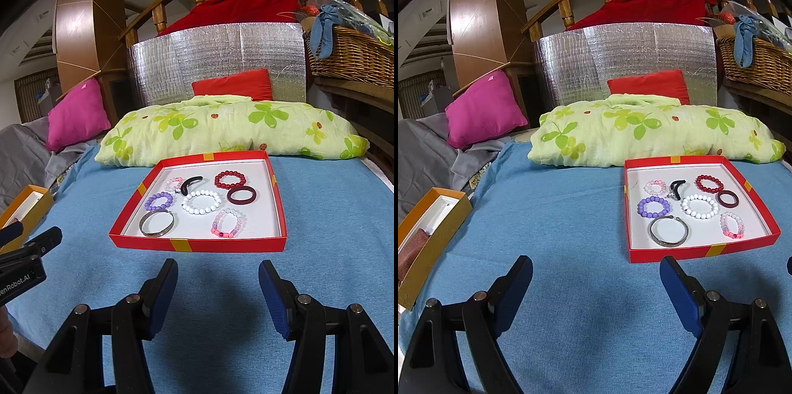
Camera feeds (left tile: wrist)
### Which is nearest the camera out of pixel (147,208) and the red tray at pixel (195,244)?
Should be the red tray at pixel (195,244).

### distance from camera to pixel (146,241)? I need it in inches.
Its depth is about 10.1 inches.

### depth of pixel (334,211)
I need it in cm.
Maybe 25.9 centimeters.

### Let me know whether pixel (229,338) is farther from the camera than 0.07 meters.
yes

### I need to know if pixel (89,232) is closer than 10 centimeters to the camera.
no

